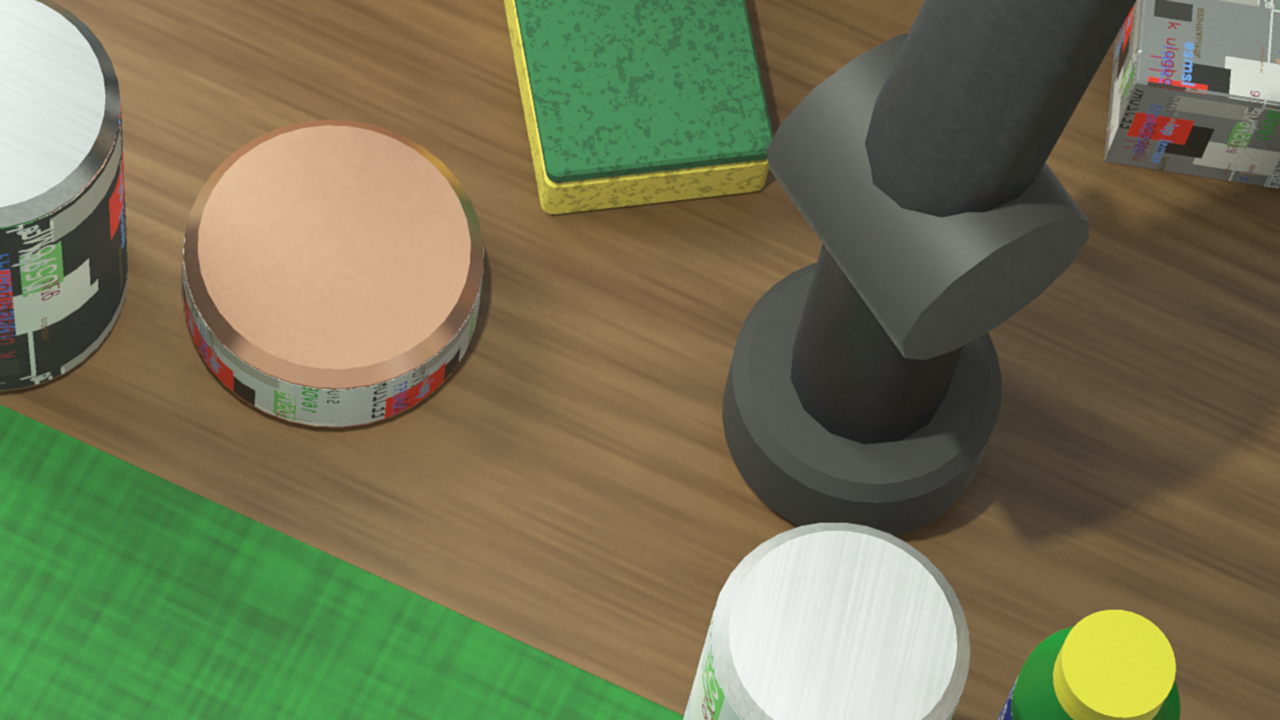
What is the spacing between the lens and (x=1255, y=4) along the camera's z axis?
125.9 cm

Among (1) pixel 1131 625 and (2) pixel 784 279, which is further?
(2) pixel 784 279

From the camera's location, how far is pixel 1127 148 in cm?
128.0

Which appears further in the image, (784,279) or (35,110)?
(784,279)

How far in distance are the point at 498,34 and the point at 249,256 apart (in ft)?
0.406

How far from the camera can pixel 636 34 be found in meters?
1.262

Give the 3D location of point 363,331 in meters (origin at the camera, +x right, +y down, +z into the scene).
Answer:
(-0.077, -0.008, 1.205)

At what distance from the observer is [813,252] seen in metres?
1.268

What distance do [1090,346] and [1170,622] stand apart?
8.8 centimetres

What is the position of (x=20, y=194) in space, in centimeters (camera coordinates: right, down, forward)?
(-16.3, -4.3, 113.0)

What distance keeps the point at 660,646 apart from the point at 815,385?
0.087 metres

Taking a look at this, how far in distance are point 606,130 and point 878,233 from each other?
0.576 ft

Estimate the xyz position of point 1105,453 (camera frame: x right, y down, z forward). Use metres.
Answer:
(0.135, 0.027, 1.248)

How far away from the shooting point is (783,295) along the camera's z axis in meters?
1.221

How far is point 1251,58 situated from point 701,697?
27.7 cm

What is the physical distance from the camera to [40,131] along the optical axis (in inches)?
44.81

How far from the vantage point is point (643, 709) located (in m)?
1.202

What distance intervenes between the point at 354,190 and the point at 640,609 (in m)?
0.144

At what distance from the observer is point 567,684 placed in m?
1.203

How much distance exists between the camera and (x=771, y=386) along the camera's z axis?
3.966 ft
